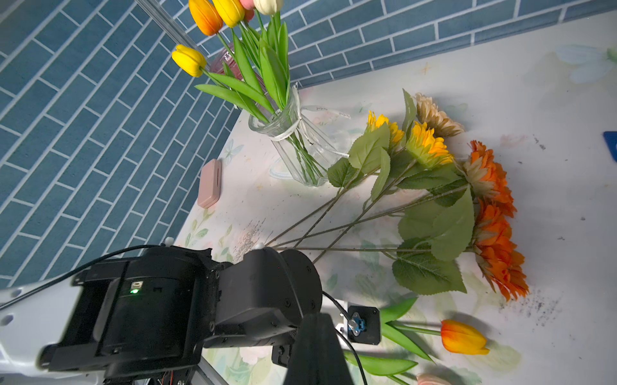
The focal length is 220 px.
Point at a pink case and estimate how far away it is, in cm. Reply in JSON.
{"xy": [209, 194], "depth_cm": 65.1}
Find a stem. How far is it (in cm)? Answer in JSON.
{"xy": [421, 201], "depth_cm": 33.6}
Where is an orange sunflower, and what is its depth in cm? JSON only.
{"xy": [485, 173], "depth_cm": 26.0}
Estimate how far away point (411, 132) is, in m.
0.363
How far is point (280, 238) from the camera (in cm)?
47.4
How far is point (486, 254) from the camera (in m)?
0.234
